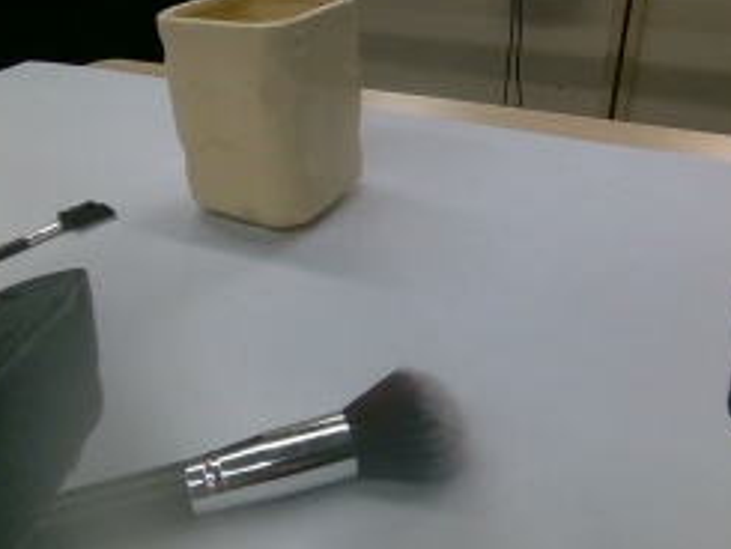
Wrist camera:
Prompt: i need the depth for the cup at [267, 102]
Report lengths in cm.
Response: 29.9cm.

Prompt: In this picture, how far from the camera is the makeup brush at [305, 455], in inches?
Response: 7.9in.

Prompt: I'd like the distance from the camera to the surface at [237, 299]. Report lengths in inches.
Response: 11.6in.

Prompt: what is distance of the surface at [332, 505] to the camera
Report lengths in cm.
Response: 20.2cm.

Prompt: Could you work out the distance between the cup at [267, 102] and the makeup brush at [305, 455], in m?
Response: 0.169m.

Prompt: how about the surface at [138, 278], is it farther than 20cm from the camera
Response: Yes.

